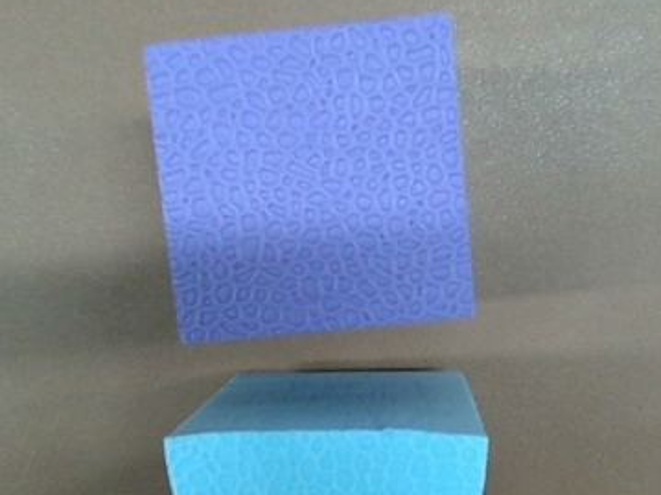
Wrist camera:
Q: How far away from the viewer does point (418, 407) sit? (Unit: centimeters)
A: Roughly 14.9 centimeters from the viewpoint.
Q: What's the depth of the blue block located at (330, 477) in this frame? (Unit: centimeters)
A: I'd say 13.3 centimeters.
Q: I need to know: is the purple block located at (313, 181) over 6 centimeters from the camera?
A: yes
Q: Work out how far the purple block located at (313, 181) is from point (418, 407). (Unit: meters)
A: roughly 0.054 meters
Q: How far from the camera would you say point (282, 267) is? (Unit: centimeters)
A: Looks like 13.3 centimeters.
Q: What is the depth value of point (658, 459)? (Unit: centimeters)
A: Somewhere near 19.0 centimeters.
